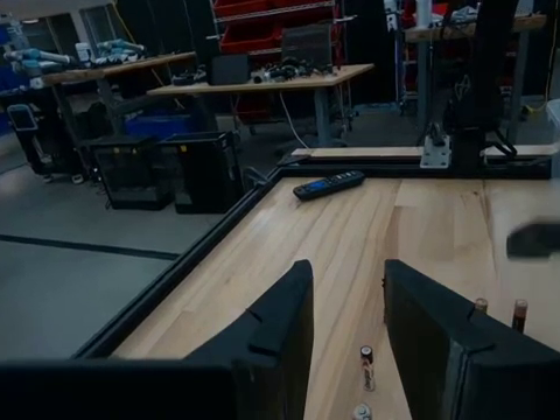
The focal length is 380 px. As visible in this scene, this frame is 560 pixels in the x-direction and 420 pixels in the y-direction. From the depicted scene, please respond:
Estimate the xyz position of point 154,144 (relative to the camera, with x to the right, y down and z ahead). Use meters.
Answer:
(-0.895, -0.473, 2.783)

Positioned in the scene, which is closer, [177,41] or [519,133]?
[519,133]

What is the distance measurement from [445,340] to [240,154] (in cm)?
365.3

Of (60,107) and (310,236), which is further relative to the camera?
(60,107)

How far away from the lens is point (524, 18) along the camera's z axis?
198.6cm

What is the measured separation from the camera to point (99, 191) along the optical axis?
345.4 cm

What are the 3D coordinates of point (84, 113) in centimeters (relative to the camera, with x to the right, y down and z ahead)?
(-178.5, -88.2, 358.8)

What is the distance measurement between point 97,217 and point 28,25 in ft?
12.11

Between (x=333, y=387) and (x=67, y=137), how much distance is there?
4005 mm

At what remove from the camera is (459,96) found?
59.9 cm

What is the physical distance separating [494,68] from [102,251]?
2423 mm

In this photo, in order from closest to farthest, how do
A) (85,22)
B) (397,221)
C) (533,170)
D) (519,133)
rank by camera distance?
(397,221) < (533,170) < (519,133) < (85,22)

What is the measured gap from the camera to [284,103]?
3.08 m

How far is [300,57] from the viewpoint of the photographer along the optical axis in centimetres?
310.1

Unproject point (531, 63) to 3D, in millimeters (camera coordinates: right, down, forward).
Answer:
(2178, -1271, 3102)

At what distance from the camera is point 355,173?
0.72 meters

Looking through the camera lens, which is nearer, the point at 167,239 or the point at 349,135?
the point at 167,239

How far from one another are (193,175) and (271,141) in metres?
1.40

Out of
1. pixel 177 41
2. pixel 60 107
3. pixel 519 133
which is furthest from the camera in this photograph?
pixel 177 41

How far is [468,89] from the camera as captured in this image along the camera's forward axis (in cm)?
57.6

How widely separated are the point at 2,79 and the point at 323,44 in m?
4.29

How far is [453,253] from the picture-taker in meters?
0.47

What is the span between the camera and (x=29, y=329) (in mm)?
1849
